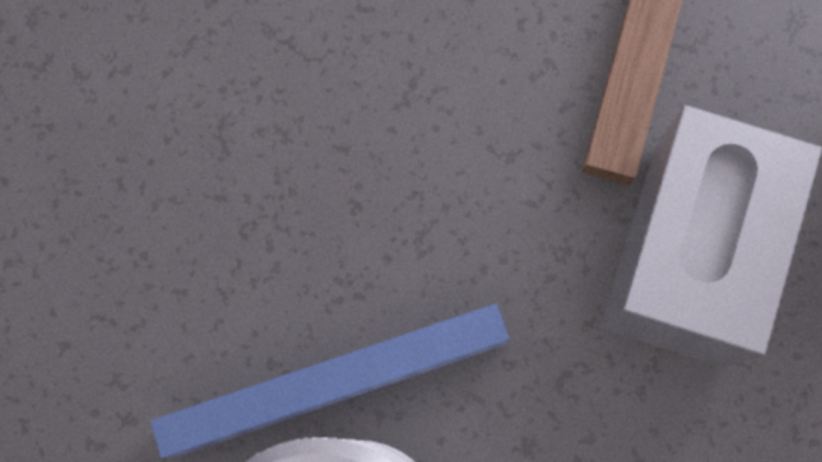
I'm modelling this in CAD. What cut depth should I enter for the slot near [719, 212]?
1 cm
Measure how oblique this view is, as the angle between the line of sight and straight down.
13 degrees
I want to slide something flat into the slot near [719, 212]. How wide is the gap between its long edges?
2 cm
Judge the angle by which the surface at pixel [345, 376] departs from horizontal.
0 degrees
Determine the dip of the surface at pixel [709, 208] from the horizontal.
0 degrees
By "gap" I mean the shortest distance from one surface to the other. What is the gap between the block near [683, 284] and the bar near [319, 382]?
4 cm
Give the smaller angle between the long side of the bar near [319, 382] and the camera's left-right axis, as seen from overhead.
19 degrees
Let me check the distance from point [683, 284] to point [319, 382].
14 cm
